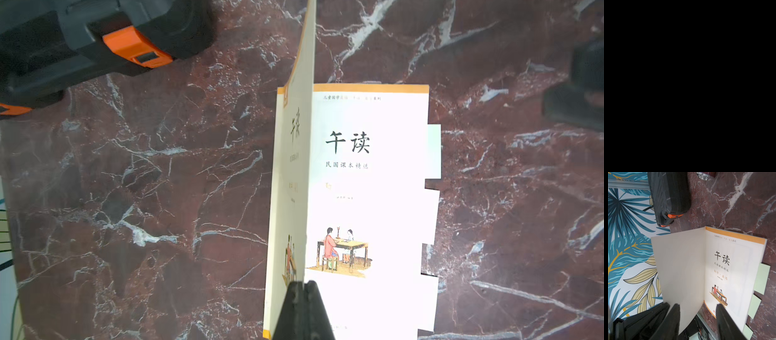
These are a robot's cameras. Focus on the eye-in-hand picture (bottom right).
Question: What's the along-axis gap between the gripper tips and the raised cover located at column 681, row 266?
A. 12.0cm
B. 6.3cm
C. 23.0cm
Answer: A

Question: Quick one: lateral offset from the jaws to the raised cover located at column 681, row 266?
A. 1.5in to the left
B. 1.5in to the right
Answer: A

